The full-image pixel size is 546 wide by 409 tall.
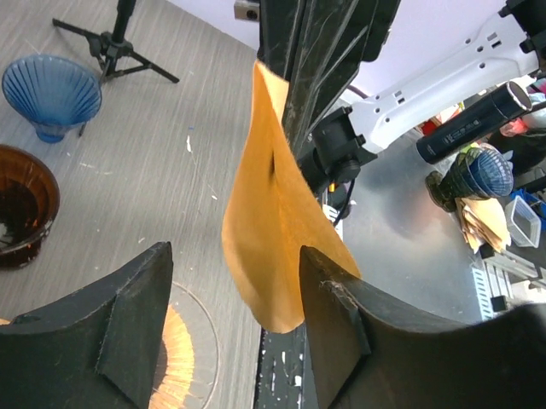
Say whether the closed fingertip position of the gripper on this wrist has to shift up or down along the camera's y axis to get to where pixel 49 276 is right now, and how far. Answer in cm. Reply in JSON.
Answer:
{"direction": "down", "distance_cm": 5.6}

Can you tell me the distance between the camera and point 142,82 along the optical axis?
0.534m

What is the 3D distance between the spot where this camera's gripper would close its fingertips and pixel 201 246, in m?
0.336

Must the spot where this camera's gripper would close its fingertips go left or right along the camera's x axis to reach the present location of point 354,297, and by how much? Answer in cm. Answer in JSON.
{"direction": "right", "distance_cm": 3.5}

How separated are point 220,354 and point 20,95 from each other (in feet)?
1.196

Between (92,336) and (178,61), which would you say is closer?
(92,336)

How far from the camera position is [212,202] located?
1.682 ft

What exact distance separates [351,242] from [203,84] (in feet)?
1.175

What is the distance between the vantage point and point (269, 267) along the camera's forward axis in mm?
153

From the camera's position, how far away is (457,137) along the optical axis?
0.806 meters

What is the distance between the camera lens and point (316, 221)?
0.447ft

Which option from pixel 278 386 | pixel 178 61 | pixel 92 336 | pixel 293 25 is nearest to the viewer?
pixel 92 336

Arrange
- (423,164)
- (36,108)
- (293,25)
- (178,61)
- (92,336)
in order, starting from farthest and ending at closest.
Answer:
(423,164), (178,61), (36,108), (293,25), (92,336)

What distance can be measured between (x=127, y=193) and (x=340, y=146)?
0.284 metres

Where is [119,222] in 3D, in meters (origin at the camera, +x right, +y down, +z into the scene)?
(-0.185, 0.022, 0.427)

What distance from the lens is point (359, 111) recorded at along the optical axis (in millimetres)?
491

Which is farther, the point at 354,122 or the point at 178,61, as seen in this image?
the point at 178,61

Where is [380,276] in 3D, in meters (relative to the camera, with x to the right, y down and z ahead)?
(0.176, 0.120, 0.627)

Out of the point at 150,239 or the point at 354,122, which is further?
the point at 354,122

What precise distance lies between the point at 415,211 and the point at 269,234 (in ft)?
2.219

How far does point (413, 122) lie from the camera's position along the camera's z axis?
0.468 meters

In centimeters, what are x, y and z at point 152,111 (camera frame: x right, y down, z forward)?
(-17.5, -13.6, 52.2)

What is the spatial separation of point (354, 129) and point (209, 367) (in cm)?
34.6

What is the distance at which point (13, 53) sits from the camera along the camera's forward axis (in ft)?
1.447

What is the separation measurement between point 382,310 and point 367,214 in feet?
2.014

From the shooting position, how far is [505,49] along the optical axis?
0.399 meters

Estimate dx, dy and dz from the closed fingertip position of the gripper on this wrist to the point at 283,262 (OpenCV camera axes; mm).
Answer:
(20, 5, 7)
